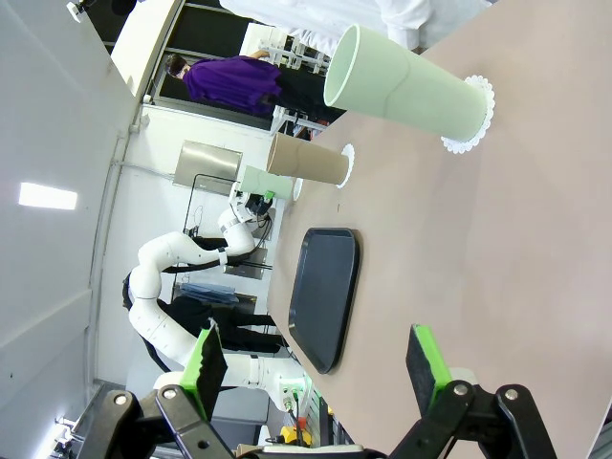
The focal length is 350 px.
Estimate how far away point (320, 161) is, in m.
0.673
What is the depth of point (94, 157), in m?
3.322
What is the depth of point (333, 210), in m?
0.737
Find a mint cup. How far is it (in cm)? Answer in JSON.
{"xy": [377, 78], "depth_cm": 27.8}
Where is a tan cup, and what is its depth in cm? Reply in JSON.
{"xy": [294, 157], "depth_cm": 65.1}
